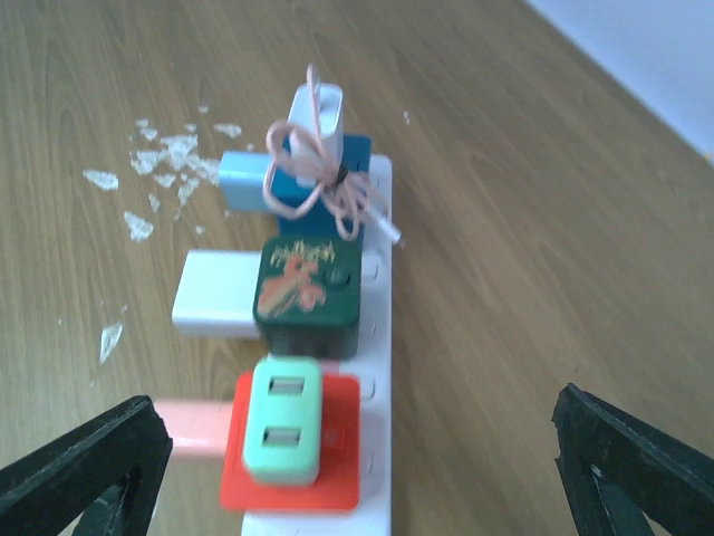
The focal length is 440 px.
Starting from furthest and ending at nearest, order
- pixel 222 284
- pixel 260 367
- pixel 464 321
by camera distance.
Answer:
pixel 464 321 > pixel 222 284 > pixel 260 367

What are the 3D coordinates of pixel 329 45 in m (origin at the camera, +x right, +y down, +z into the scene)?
(-0.033, -0.257, 0.498)

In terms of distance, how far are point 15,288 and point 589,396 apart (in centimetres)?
38.0

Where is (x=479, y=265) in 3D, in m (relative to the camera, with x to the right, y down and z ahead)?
(0.098, -0.004, 0.355)

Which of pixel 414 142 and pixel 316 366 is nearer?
pixel 316 366

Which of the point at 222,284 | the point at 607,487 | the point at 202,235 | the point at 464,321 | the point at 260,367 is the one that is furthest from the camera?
the point at 202,235

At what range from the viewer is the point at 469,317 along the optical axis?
33.0 centimetres

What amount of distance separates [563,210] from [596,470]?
35.2 cm

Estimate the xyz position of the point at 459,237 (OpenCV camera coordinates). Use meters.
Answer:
(0.085, -0.027, 0.369)

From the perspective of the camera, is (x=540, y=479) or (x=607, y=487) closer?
(x=607, y=487)

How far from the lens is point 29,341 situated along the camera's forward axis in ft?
0.982

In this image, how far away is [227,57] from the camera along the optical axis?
47.5 centimetres

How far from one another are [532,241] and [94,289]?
0.351m

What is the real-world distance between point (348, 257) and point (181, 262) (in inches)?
6.42

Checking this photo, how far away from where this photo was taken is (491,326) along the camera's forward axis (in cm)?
32.8

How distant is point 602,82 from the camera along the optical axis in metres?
0.494

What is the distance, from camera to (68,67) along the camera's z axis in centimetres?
44.9

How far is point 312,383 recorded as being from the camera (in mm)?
161

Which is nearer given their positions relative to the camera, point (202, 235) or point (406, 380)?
point (406, 380)

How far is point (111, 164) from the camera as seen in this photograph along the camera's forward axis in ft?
1.263

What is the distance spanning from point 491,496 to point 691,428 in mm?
153

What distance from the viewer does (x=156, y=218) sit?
0.359 metres

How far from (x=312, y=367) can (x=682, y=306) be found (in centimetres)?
33.2
